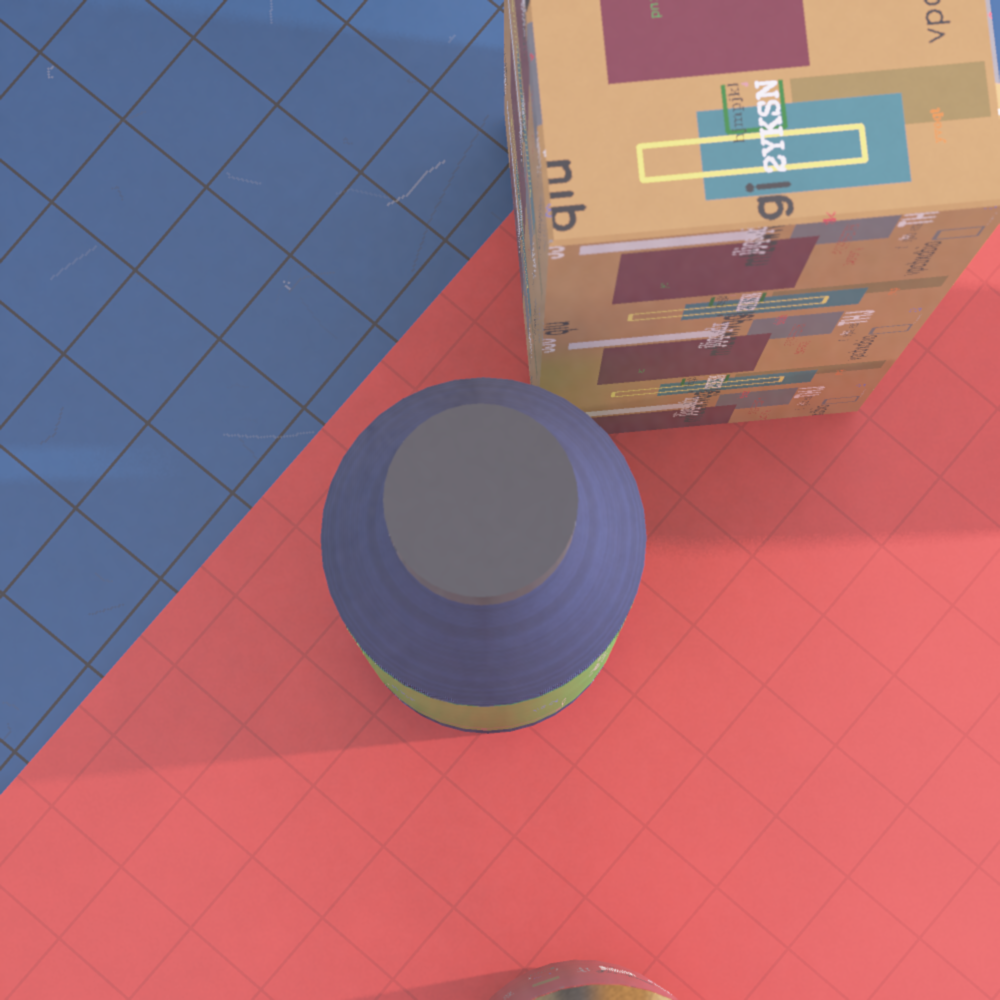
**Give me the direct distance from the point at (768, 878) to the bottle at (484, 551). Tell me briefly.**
Estimated: 6.9 in.

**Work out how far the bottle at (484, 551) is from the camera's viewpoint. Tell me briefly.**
I'd estimate 16.7 in.

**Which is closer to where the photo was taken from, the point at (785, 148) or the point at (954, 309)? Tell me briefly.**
The point at (785, 148) is closest.

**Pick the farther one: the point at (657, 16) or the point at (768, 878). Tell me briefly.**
The point at (768, 878) is the farther one.

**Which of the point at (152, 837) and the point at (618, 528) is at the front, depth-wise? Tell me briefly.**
Going with the point at (618, 528).

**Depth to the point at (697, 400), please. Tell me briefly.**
I'd estimate 21.8 in.

